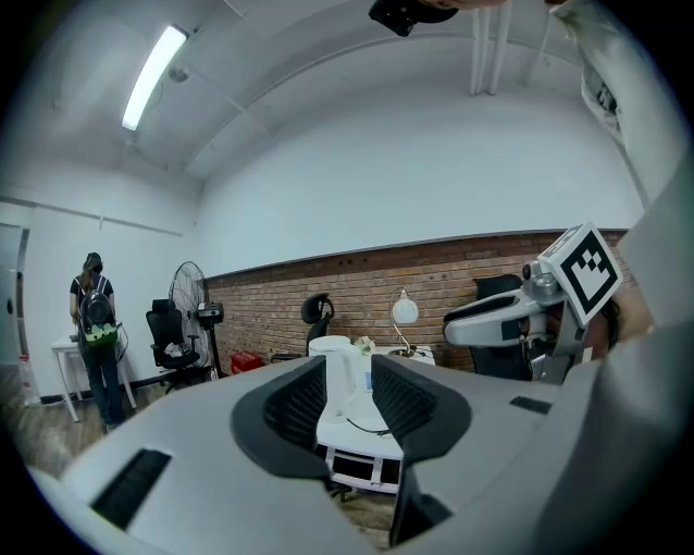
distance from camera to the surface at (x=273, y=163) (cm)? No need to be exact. 134 centimeters
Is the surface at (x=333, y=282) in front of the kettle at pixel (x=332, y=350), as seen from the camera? nope
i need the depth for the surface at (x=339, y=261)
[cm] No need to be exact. 122 centimeters
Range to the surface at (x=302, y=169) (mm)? 1215 millimeters
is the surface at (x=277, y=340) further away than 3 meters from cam nope
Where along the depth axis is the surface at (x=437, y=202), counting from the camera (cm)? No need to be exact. 87 centimeters
